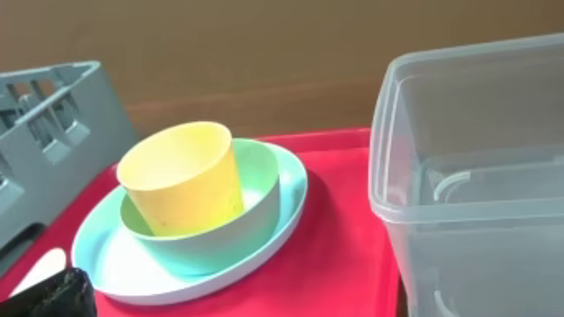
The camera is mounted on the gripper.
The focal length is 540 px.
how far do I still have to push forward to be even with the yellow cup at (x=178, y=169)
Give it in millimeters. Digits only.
226
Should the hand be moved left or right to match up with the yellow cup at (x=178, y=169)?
left
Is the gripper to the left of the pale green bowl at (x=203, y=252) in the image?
no
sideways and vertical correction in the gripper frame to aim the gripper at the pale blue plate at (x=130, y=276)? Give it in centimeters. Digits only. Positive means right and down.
[-15.7, 19.9]
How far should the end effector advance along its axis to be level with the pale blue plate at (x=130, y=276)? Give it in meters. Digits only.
0.217
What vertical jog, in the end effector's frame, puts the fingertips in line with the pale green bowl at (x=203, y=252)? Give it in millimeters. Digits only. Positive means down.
163
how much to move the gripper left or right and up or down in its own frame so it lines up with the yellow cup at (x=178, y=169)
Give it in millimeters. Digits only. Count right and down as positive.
[-114, 115]
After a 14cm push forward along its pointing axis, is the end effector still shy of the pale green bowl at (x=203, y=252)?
yes
